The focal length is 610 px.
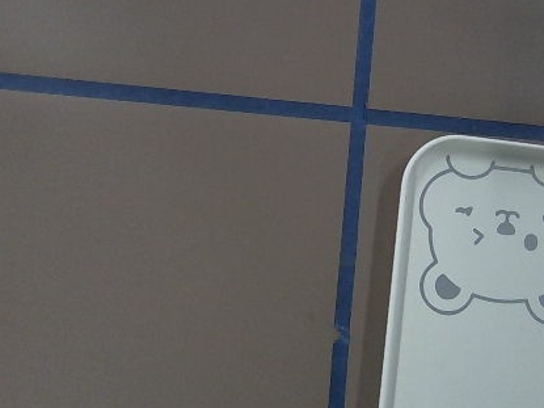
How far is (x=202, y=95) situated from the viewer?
1.243 ft

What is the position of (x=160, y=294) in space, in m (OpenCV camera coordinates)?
(-0.066, 0.054, 0.372)

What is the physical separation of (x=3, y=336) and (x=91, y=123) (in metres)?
0.135

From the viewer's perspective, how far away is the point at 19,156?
1.234 feet

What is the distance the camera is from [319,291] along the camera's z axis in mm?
373

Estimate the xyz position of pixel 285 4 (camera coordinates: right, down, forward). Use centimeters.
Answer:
(0.8, -12.4, 38.1)

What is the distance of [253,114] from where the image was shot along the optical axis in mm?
378

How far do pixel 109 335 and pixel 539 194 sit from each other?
0.914ft

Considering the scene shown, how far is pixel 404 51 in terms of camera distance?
0.381 m

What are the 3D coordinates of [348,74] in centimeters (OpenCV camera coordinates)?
(4.8, -8.1, 38.0)

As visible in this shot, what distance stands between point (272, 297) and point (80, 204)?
127mm

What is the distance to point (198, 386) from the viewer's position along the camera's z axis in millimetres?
370

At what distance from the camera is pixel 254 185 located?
37.6 cm

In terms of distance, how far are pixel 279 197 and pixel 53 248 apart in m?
0.138

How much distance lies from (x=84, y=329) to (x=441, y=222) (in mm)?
225

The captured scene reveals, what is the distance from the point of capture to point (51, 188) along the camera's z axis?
0.375 metres

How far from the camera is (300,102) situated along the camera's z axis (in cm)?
37.9

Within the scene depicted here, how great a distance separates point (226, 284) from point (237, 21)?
161mm
